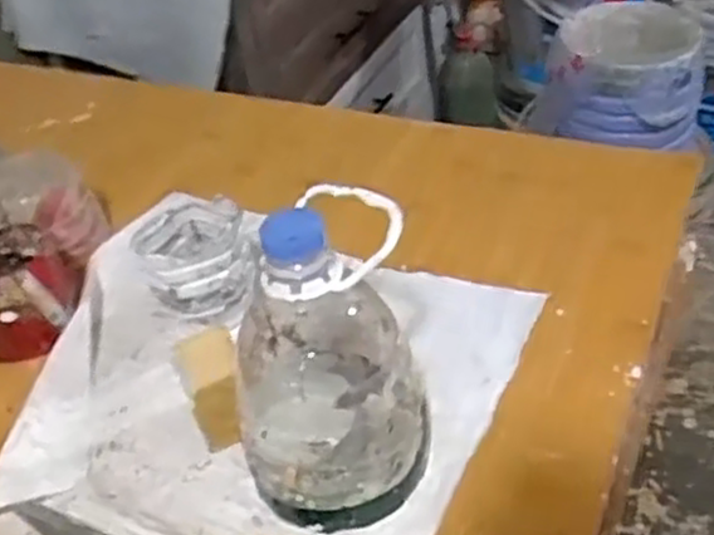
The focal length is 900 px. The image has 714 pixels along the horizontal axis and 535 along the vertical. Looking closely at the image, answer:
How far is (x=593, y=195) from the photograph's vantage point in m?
0.678

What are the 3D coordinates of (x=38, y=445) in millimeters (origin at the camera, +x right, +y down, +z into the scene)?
(-187, 104, 550)

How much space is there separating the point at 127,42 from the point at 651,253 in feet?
3.215

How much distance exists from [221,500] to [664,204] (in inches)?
15.20

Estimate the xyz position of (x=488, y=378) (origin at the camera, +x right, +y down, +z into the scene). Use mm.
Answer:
(82, 69, 554)

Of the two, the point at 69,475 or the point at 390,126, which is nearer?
the point at 69,475

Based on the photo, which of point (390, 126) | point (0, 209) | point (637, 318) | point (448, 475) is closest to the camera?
point (448, 475)

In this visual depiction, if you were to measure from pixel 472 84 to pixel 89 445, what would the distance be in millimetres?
1699

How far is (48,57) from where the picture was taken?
1.455 meters

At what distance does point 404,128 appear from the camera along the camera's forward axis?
77.0 cm

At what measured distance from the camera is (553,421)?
52.3cm

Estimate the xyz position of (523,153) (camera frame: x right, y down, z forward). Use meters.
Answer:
(0.136, -0.093, 0.720)

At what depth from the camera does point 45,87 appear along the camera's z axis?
0.936m

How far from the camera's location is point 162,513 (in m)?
0.516

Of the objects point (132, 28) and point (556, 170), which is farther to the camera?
point (132, 28)

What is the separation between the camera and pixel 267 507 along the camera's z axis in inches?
19.82

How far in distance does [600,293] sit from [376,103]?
46.23 inches

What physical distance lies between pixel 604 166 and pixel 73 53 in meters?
0.992

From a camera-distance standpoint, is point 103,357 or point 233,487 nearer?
point 233,487

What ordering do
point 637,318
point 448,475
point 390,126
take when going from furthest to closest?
point 390,126 → point 637,318 → point 448,475

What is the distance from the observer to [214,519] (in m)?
0.508

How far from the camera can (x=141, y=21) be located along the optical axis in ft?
4.366

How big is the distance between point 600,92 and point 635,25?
14.8cm
